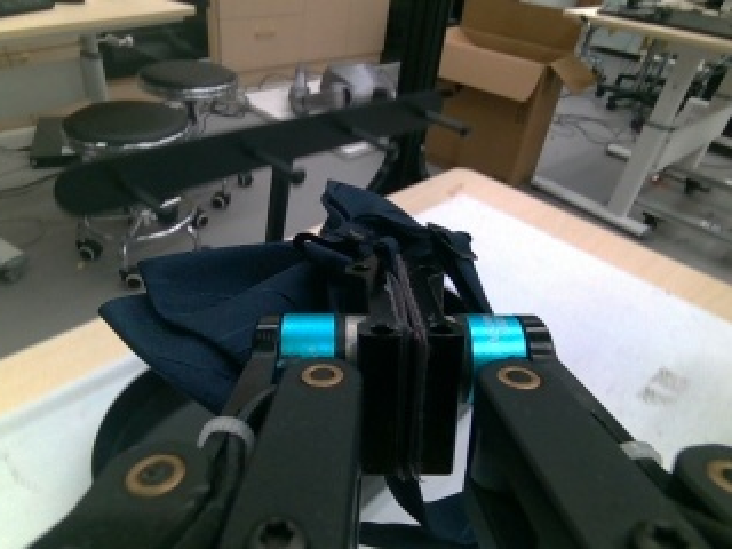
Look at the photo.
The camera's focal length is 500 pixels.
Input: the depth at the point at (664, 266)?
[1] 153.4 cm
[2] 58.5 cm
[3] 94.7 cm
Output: 2
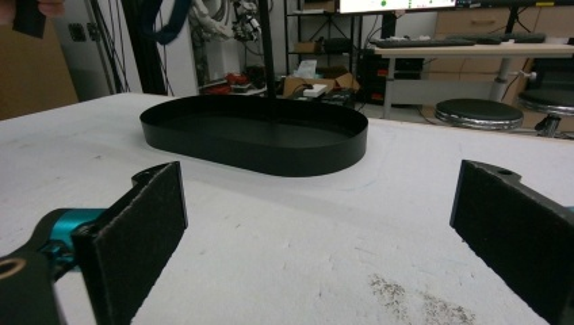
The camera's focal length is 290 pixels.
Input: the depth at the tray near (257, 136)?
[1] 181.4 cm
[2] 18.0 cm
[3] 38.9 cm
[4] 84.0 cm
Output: 3
